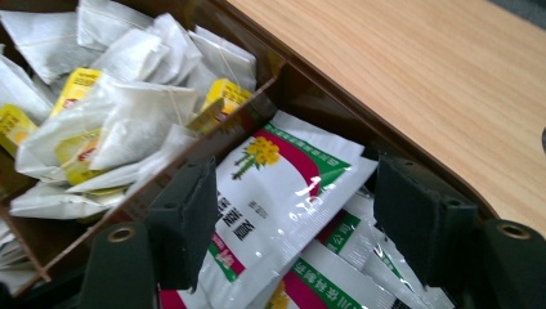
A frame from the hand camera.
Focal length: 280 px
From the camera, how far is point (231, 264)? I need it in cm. Maybe 10.1 cm.
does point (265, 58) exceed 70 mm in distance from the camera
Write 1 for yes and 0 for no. 1
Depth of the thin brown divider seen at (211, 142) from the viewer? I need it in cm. Roughly 12.6 cm from the viewpoint.
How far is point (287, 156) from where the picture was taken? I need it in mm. Roughly 126 mm from the viewpoint.
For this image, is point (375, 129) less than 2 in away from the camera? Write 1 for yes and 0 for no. 0
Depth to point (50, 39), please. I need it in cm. Point (50, 39) sits about 14.4 cm away.
